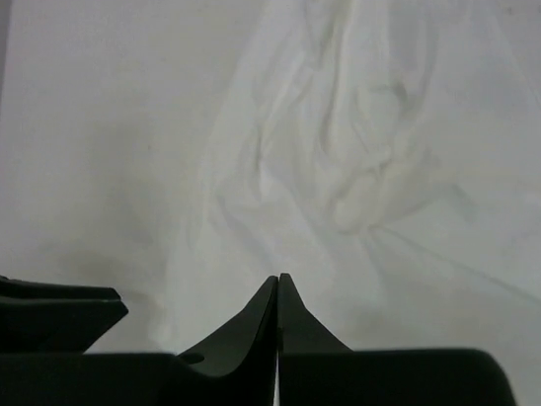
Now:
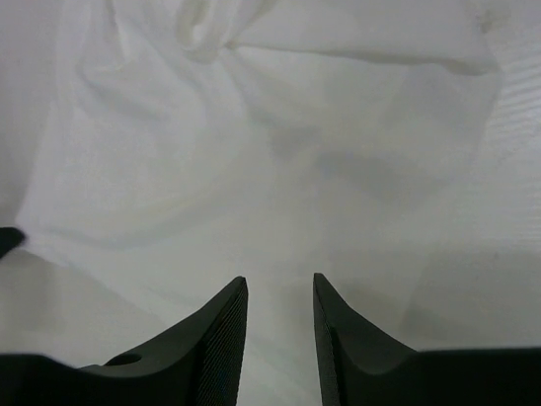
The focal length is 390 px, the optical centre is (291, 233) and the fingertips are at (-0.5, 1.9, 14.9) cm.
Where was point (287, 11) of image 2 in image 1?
[428, 219]
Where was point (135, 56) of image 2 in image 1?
[273, 199]
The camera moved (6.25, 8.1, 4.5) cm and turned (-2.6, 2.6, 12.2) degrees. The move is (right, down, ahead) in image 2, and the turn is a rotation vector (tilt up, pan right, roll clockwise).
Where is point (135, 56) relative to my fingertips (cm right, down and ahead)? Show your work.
Same point in image 1: (273, 199)
Lens distortion: small
Without the rotation = (273, 199) rotated by (2.6, -2.6, -12.2) degrees = (246, 188)
Disparity in y = 188 - 56 = 132 px
Pixels from centre = 188 - 233 = -45 px
Depth = (focal length * move down - pixels from centre * move ahead) / disparity = (390 * 8.1 - (-45) * 4.5) / 132 = (3159 - (-202.5)) / 132 = 3361.5 / 132 = 25.5 cm
Right of the camera ~ -10.3 cm
Down from the camera ~ -11.7 cm
From the fingertips = (right, down, depth) - fingertips = (-10.3, -11.7, 25.5) - (-0.5, 1.9, 14.9) = (-9.8, -13.6, 10.6) cm
If I closed now, would that point be between the fingertips? no
